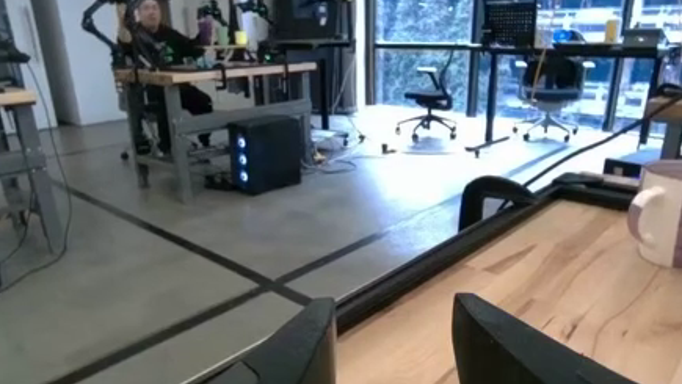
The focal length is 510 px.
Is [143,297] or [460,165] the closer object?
[143,297]

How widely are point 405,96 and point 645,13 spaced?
2.048 metres

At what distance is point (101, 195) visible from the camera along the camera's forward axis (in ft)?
11.459

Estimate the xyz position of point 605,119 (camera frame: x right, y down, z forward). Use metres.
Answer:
(2.207, -0.596, 4.245)

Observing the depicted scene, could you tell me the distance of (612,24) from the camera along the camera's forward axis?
11.698 ft

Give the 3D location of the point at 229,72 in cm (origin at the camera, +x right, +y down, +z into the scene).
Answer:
(-64.4, -68.5, 300.5)

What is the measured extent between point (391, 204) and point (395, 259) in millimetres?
779

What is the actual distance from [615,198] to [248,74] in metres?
2.619

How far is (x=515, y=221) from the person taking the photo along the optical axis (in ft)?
2.192

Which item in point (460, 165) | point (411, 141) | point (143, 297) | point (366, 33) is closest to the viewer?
point (143, 297)

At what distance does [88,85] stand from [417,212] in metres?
3.852

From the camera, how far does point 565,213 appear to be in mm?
710

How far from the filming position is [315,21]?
12.182 feet

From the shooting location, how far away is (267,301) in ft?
6.756

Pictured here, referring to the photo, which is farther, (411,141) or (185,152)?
(411,141)

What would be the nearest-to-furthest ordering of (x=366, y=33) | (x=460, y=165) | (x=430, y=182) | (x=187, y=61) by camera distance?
(x=187, y=61), (x=430, y=182), (x=460, y=165), (x=366, y=33)

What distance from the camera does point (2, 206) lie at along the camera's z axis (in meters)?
2.952

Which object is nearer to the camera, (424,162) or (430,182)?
(430,182)

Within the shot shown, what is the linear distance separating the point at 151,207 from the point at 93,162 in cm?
143.7

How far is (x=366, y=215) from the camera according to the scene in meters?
2.950

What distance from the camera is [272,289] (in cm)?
216.1

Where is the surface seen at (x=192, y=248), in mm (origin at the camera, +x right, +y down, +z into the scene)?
(-765, 293, 2602)

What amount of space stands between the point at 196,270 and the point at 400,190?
5.016 ft
